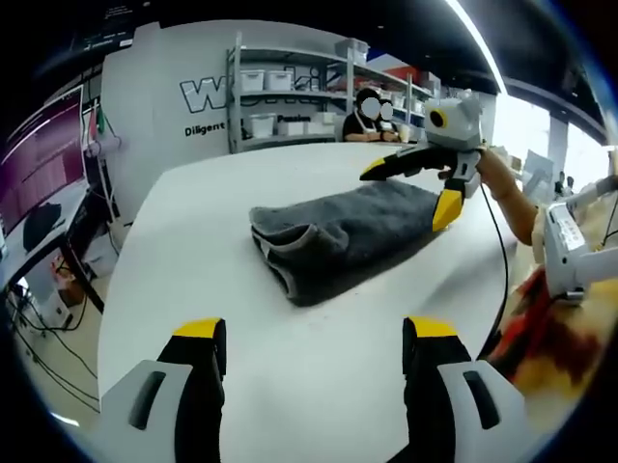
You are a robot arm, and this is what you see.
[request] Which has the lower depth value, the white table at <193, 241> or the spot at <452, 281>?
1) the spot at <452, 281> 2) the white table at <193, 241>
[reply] 1)
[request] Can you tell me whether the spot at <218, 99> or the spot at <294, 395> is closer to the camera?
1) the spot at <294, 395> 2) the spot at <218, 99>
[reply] 1)
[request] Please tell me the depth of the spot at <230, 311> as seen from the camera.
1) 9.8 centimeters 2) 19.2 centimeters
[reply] 2)
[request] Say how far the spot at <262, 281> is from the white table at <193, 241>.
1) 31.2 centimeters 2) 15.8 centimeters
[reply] 2)
